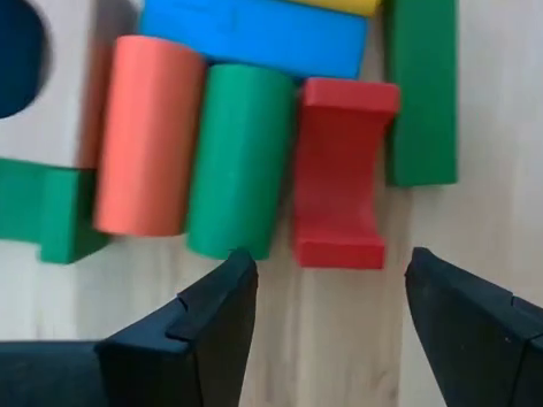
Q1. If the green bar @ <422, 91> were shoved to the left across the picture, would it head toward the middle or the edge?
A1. The middle

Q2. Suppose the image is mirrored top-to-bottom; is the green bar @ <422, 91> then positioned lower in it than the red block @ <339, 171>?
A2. Yes

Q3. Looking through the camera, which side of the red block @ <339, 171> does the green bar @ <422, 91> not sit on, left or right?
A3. Left

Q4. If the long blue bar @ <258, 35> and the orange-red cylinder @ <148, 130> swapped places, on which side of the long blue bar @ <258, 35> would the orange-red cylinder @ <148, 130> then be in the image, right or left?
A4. Right

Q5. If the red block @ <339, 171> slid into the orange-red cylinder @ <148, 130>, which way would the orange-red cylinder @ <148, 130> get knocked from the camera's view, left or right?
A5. Left

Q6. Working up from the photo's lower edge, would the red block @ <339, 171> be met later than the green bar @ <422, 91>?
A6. No

